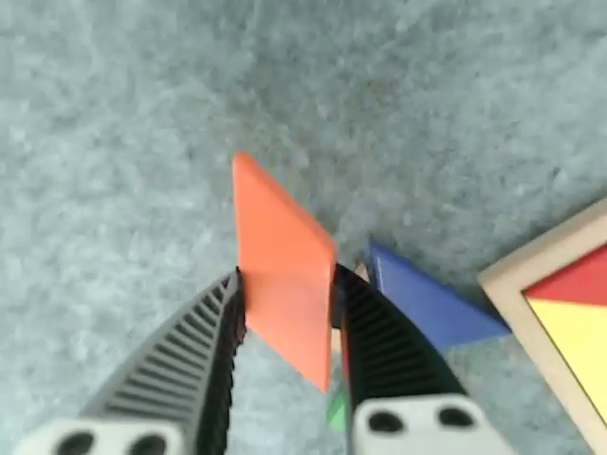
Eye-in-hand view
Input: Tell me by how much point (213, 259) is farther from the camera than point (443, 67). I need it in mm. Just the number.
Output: 23
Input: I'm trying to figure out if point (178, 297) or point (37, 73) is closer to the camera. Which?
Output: point (37, 73)
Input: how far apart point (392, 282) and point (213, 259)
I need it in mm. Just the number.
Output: 67
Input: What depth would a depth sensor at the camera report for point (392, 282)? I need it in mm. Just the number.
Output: 159
